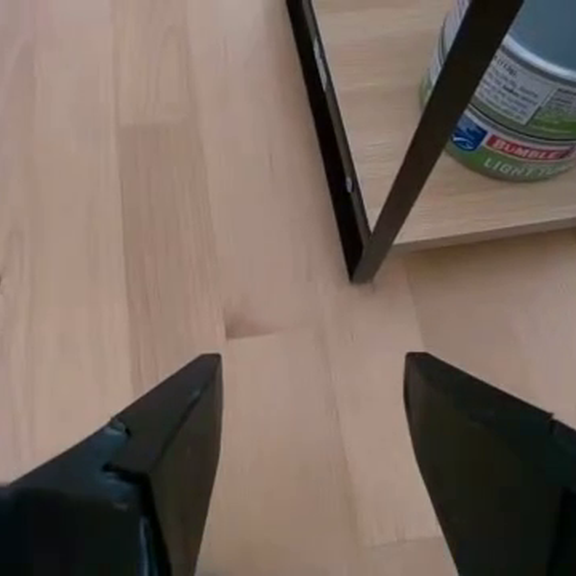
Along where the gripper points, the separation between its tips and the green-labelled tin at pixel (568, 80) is 94 millimeters.
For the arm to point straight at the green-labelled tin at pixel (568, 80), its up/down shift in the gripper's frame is 59 millimeters up.
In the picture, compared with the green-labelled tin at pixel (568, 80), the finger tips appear lower.
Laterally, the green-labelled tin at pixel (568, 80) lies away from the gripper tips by 94 millimeters to the right.
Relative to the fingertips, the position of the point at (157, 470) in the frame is lower.
